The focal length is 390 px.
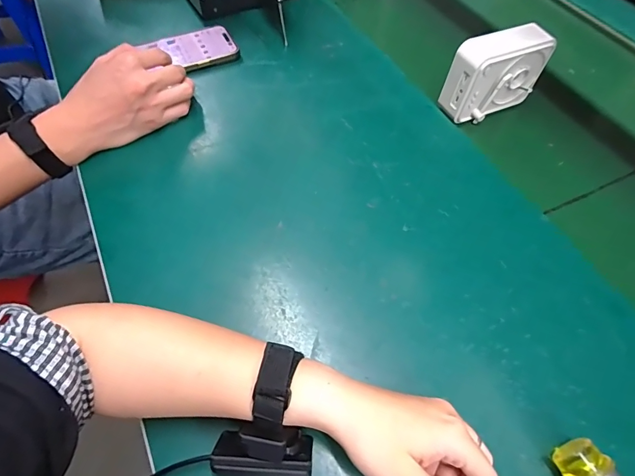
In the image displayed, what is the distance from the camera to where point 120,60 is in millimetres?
427

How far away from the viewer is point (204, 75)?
1.784ft

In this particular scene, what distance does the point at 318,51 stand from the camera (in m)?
0.58

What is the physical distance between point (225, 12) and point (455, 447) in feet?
2.15

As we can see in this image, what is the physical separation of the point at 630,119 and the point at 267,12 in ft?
1.88

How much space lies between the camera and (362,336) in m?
0.35

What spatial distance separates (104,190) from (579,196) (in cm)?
55.2

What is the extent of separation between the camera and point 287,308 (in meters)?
0.36

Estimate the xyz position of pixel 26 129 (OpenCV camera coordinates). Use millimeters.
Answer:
(-301, -112, 404)

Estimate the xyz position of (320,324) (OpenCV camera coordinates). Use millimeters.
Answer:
(3, 80, 358)

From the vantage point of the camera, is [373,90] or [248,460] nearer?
[248,460]

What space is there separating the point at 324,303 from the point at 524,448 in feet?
0.65

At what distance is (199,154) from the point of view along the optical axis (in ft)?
1.55

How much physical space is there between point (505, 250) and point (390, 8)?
918 millimetres

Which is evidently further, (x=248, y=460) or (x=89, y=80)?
(x=89, y=80)

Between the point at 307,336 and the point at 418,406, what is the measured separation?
0.12 meters

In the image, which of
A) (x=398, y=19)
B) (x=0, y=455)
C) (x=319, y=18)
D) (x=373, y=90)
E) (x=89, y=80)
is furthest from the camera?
(x=398, y=19)

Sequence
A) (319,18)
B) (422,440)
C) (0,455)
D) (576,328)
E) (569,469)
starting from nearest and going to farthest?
(0,455) < (422,440) < (569,469) < (576,328) < (319,18)

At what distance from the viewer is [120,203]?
1.425 ft

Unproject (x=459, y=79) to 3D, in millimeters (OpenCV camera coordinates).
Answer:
(175, -196, 481)

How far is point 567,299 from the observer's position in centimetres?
37.5

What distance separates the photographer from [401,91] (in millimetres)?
545

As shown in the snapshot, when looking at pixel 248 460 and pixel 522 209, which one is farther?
pixel 522 209
